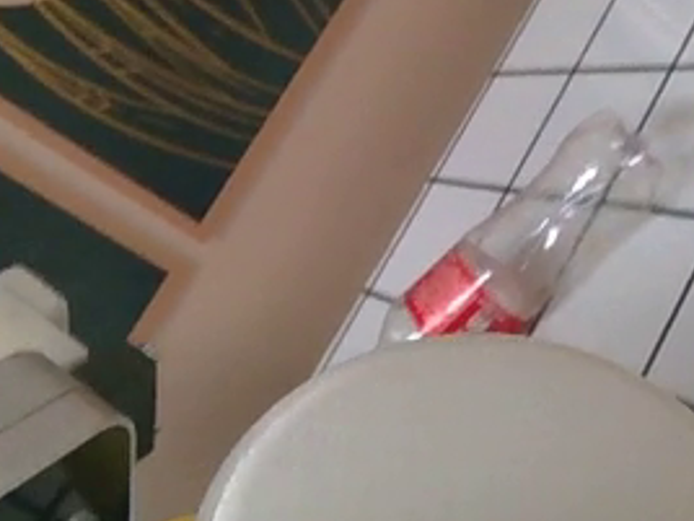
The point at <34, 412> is 32 cm above the work surface.
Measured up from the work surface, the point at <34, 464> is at 32 cm.
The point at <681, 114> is 0 cm above the work surface.
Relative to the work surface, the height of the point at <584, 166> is 3 cm.
